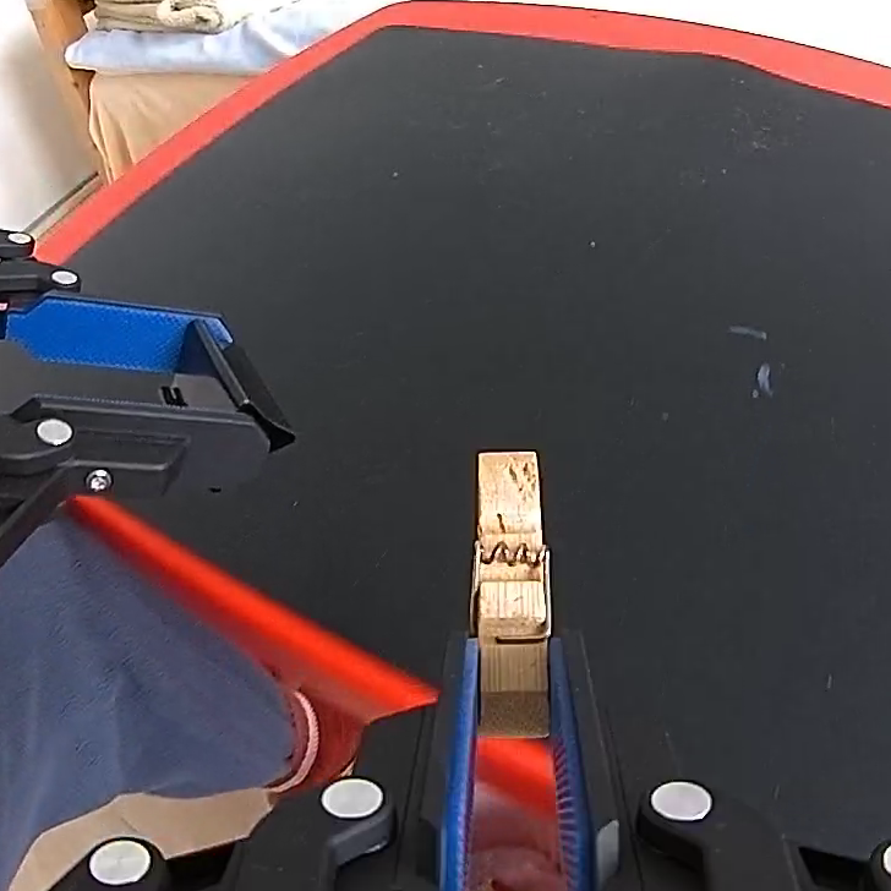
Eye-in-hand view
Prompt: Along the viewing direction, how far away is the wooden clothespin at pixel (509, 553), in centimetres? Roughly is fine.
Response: 14 centimetres.

